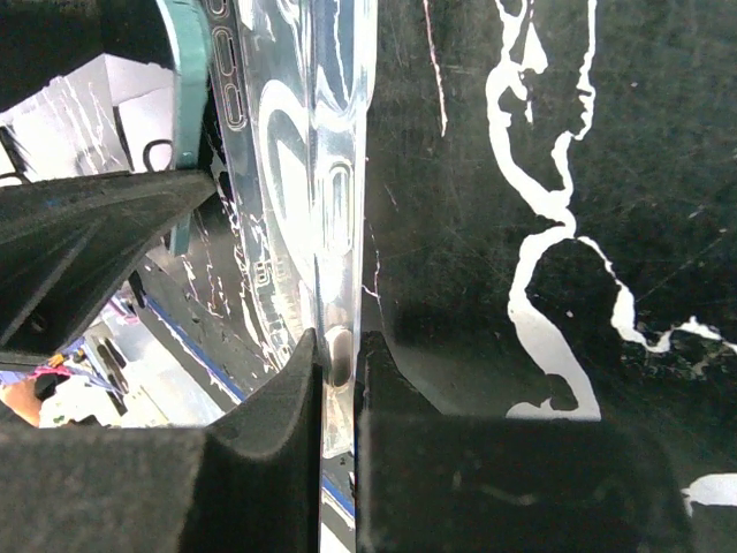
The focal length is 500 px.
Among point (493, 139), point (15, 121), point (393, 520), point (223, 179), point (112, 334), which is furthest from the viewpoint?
point (112, 334)

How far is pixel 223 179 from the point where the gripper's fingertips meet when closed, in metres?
0.081

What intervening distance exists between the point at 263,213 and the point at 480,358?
94 mm

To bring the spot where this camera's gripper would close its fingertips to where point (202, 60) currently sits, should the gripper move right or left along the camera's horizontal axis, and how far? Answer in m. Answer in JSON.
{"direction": "left", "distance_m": 0.040}

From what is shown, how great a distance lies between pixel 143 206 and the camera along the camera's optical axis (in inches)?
6.06

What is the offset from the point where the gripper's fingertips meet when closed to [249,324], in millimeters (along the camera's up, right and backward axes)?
(-4, -51, -96)

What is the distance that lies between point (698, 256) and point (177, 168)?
0.476 feet

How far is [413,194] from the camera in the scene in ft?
0.372

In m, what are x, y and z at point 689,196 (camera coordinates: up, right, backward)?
(0.011, 0.046, -0.070)

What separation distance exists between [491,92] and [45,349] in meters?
0.156

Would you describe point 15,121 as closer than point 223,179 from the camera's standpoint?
No

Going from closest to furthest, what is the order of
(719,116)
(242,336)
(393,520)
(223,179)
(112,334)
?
(393,520) → (719,116) → (223,179) → (242,336) → (112,334)

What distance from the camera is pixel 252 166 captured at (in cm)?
16.4

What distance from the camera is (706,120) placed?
2.55 inches

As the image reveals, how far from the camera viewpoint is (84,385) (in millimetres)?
1309

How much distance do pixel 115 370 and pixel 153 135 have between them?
702 millimetres

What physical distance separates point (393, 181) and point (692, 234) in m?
0.063

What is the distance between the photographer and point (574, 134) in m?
0.079

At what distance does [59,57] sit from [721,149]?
212mm

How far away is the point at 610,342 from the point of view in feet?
0.299

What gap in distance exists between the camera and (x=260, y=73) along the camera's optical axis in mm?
134

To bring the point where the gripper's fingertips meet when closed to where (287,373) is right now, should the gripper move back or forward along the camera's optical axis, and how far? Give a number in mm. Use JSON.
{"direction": "back", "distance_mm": 45}

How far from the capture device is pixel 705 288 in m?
0.074

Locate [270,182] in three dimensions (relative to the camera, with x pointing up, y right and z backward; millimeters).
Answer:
(30, -31, -158)

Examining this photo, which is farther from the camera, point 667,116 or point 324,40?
point 324,40

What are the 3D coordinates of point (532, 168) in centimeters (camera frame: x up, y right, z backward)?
(1.9, 2.9, -8.7)

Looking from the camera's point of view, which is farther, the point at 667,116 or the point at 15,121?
the point at 15,121
